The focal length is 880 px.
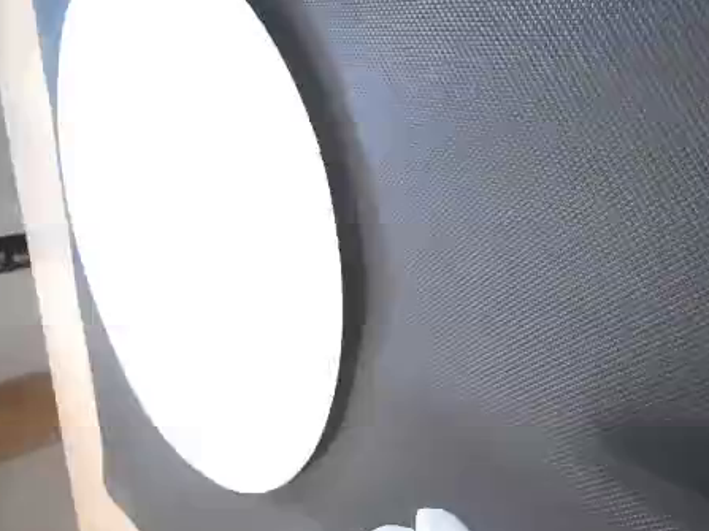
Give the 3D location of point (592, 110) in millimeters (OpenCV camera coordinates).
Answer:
(35, -23, 125)

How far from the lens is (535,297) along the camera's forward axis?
14.4 cm

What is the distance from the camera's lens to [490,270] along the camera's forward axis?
0.15 m

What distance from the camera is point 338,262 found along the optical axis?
174mm

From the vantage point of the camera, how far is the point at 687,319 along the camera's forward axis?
122 mm

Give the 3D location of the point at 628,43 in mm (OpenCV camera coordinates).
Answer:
(39, -32, 117)

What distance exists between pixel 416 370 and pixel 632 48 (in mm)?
80

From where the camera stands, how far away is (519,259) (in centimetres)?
14.4

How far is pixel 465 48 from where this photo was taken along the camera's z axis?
0.14m

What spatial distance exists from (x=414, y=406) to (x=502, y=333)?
31mm

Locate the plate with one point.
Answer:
[203,211]

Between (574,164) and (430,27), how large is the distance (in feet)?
0.11

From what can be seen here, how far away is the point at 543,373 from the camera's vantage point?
14.7cm

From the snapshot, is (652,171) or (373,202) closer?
(652,171)

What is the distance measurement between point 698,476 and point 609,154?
54 mm

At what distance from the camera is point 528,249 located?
0.14 meters

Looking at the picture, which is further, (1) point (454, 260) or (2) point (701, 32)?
(1) point (454, 260)

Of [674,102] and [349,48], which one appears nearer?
[674,102]

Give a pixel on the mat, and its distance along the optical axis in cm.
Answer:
(582,211), 13.2 cm
